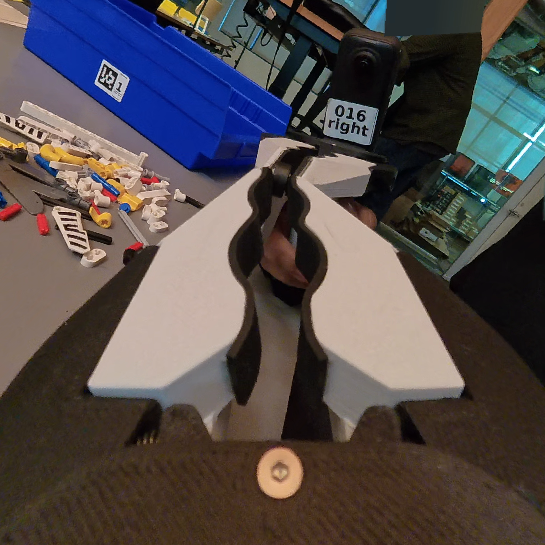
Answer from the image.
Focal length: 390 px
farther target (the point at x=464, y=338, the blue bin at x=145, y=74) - the blue bin at x=145, y=74
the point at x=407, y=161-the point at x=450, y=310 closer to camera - the point at x=450, y=310
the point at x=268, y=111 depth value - 0.547 m
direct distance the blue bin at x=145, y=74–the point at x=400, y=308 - 0.406 m
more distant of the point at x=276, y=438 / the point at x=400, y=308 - the point at x=276, y=438
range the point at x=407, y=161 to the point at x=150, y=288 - 1.840 m
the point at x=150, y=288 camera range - 0.086 m
